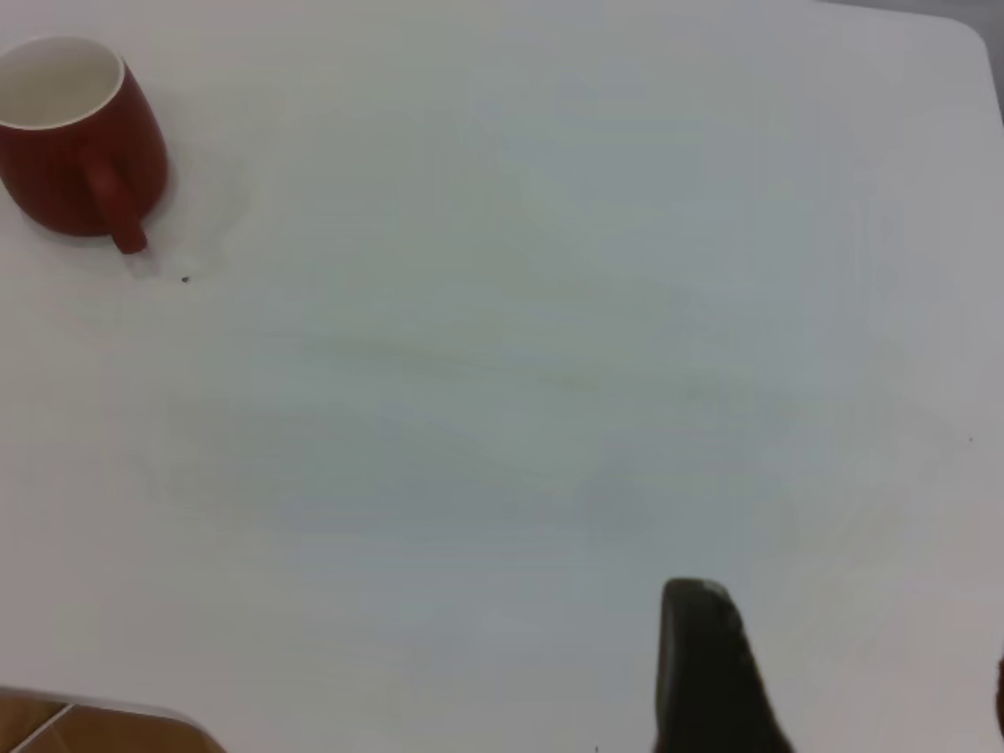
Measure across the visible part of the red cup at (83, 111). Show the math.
Real size: about 10.9 cm
Endpoints: (83, 40), (83, 236)
Size in pixels = 236 - 40 = 196 px
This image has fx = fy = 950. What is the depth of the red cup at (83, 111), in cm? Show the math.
Depth = focal length * real size / size in pixels = 950 * 10.9 / 196 = 52.8 cm
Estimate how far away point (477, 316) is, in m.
0.549
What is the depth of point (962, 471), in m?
0.505
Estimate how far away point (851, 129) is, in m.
0.628
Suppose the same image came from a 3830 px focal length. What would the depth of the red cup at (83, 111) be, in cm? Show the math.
Depth = focal length * real size / size in pixels = 3830 * 10.9 / 196 = 213.0 cm
